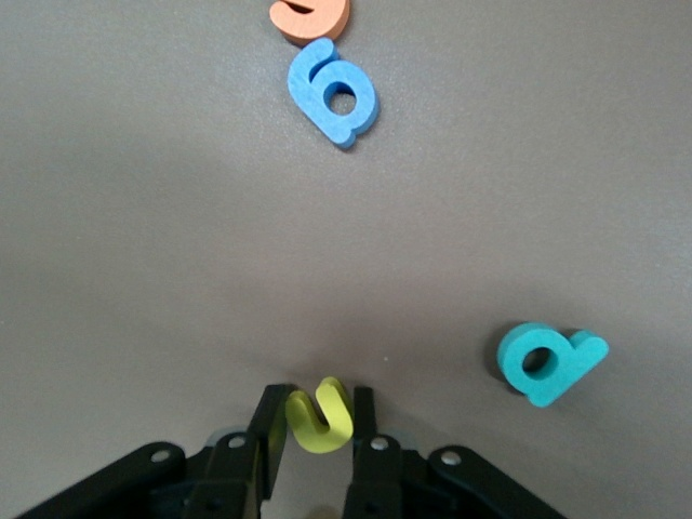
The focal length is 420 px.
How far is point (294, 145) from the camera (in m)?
0.15
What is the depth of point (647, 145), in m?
0.14
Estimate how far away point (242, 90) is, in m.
0.15
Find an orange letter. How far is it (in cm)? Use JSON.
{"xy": [311, 16], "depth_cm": 14.0}
